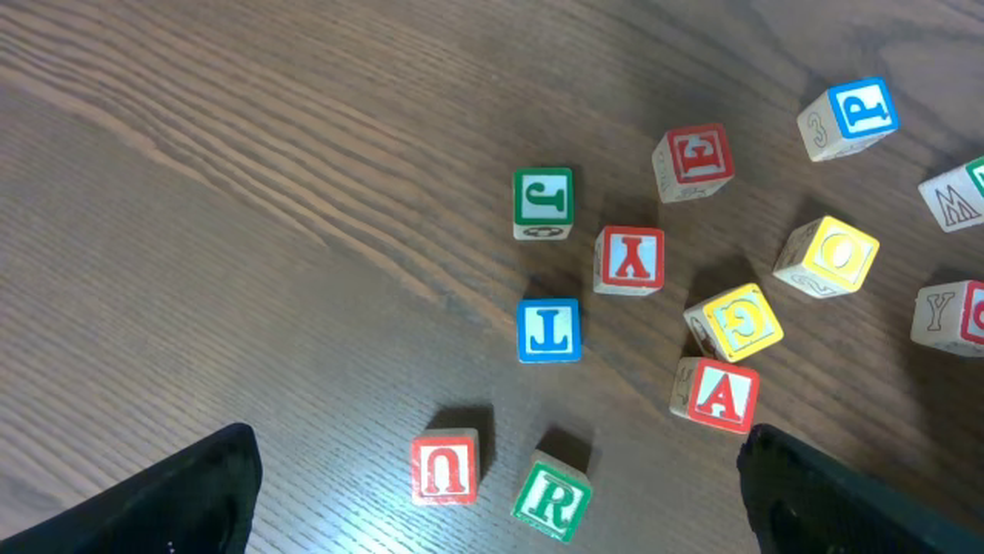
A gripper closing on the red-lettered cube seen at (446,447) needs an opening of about 1.3 inches.
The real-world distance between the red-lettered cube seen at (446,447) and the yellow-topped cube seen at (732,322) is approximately 5.9 inches.
